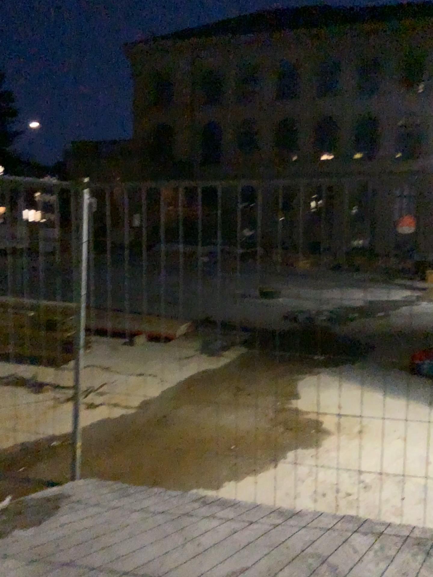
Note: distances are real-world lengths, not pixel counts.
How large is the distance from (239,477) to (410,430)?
1.70 meters

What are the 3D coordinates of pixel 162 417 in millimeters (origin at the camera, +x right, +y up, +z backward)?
(-488, -1236, -4402)

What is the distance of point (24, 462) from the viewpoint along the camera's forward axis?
3.33 meters

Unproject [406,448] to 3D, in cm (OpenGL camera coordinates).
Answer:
(150, -131, -378)

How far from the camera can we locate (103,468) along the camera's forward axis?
3.41m

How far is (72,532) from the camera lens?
2266 millimetres

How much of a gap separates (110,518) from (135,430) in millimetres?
1776

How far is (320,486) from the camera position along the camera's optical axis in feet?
10.4

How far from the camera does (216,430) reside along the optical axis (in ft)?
13.4

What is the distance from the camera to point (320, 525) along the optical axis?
7.50 feet

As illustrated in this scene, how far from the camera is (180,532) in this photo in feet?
7.30

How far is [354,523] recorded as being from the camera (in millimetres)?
2305

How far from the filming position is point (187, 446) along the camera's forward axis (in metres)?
3.78

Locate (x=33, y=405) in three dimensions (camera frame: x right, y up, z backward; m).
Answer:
(-1.66, -1.13, -4.40)
